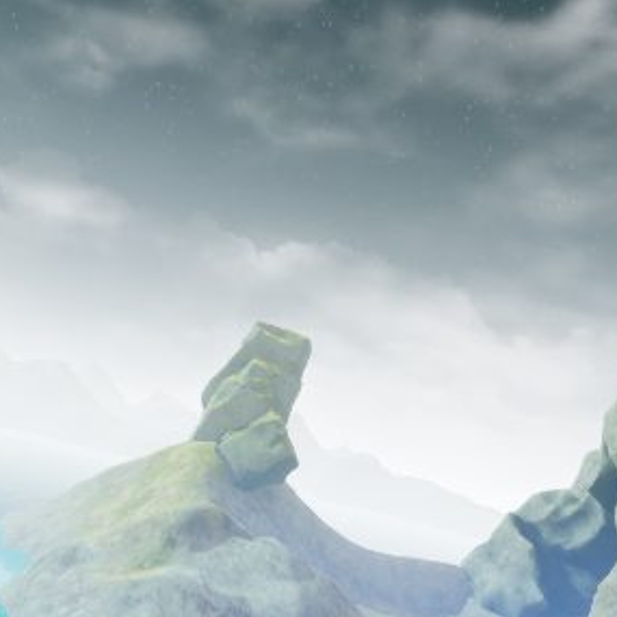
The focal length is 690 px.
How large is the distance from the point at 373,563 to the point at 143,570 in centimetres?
2983

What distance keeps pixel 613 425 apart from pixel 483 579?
1685 centimetres

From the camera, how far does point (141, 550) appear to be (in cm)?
4758

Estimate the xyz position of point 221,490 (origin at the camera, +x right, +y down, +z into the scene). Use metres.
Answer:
(-8.58, 15.80, 64.24)

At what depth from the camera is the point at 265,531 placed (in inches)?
2545

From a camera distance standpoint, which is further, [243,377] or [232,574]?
[243,377]

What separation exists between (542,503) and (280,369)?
84.9ft

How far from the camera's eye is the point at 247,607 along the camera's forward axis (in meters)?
44.6

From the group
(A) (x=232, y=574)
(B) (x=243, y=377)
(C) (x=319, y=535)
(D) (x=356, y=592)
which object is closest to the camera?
(A) (x=232, y=574)

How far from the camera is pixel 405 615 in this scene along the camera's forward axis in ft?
211

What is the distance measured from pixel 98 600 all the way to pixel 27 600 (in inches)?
212

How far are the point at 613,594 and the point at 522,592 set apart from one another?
13.0 metres

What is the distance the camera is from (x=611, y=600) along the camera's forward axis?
2004 inches

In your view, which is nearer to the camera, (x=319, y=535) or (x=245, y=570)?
(x=245, y=570)

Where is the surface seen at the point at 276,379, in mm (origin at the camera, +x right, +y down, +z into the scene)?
(-4370, 7081, 74770)

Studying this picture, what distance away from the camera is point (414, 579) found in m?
69.5

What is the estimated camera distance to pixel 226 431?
234ft

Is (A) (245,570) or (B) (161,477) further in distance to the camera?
(B) (161,477)

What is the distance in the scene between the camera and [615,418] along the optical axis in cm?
6011

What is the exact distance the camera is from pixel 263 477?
67.7 metres

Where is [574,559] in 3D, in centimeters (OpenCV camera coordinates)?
(2006, 1958, 6598)

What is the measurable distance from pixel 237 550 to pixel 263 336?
30050mm

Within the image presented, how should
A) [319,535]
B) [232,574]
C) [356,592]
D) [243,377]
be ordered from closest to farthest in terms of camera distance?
[232,574] < [356,592] < [319,535] < [243,377]
